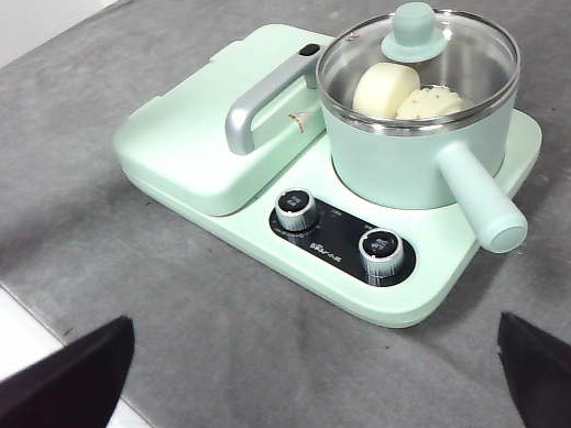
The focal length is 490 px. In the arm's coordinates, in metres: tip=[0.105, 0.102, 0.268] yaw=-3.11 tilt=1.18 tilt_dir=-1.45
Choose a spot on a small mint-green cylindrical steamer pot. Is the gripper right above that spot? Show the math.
Small mint-green cylindrical steamer pot: at (440, 161)
Where the gripper would land: below the image
Error right in the image ~ 0.064 m
Error up in the image ~ 0.214 m
Image right, in the arm's axes = (cos(yaw), sin(yaw)) = (cos(-3.11), sin(-3.11)) = (-1.000, -0.032)
Image up, in the arm's axes = (-sin(yaw), cos(yaw)) = (0.032, -1.000)
Move = error right * image right + error up * image up = 0.064 * (-1.000, -0.032) + 0.214 * (0.032, -1.000) = (-0.057, -0.216) m
Goal = tip + move = (0.105, 0.102) + (-0.057, -0.216) = (0.048, -0.114) m
Distance to move = sqrt((-0.057)**2 + (-0.216)**2) = 0.223 m
Lined up (within 0.02 m)? 0.223 >= 0.02, so no
